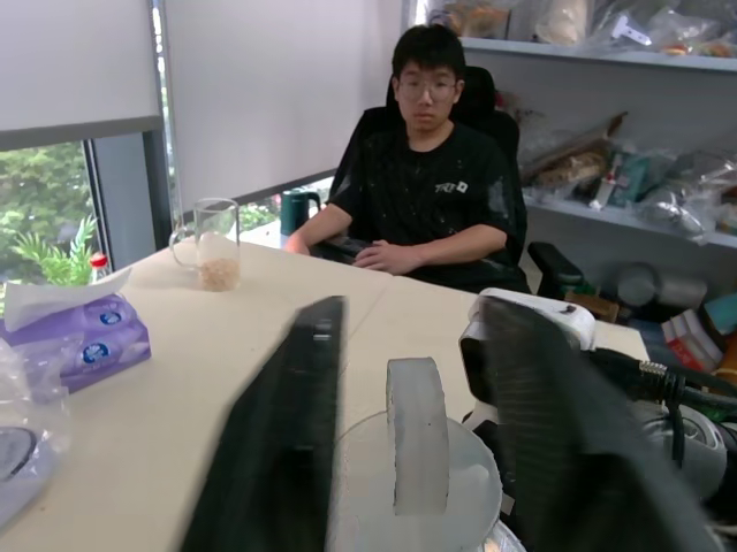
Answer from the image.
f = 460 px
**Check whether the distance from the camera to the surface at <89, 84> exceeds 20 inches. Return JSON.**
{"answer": true}

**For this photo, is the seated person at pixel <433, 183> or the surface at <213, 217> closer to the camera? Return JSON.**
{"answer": "surface at <213, 217>"}

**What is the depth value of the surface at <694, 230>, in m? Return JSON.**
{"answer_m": 1.33}

